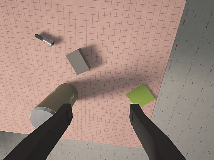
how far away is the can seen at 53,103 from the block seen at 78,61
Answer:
Roughly 11.3 cm.
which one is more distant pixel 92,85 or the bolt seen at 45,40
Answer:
Pixel 92,85.
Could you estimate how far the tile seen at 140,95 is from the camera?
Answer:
Roughly 32.1 cm.
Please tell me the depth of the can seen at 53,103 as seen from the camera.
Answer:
Roughly 23.2 cm.
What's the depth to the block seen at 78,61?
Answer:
Roughly 27.8 cm.
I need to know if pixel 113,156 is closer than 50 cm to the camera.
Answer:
No.
